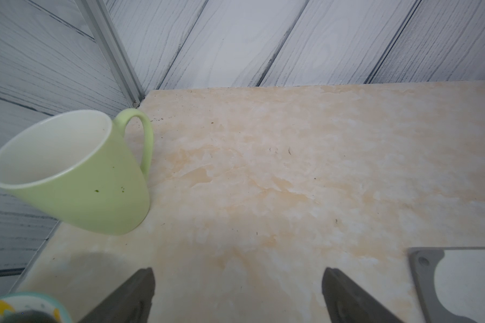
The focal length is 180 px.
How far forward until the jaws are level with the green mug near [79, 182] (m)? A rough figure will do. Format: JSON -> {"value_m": 0.04}
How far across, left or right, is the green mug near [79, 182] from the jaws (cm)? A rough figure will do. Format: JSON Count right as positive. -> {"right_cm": -10}
